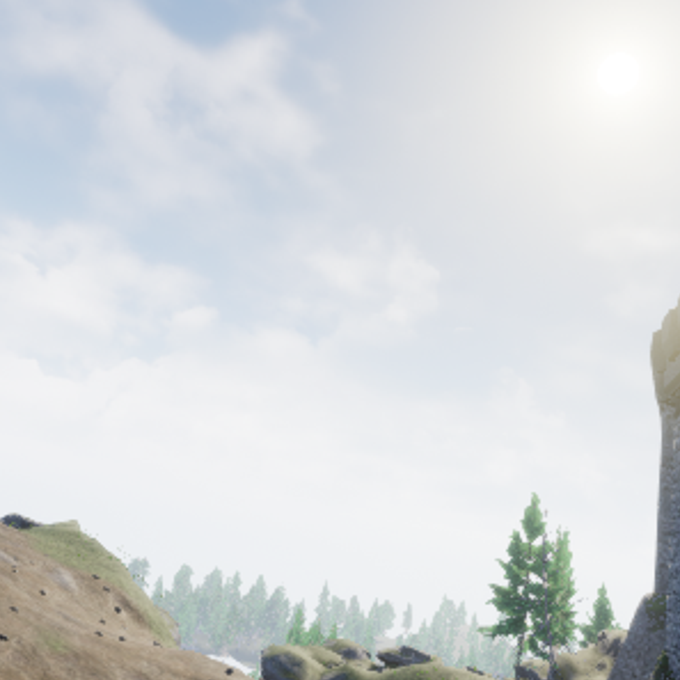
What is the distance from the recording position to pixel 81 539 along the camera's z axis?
102 feet

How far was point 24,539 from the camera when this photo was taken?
91.6 feet

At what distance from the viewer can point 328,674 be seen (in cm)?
3618

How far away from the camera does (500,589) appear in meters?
46.8

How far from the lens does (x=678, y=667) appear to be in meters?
25.6

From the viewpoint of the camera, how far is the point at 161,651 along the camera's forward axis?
20526 millimetres

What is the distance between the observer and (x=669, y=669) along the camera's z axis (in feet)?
87.7
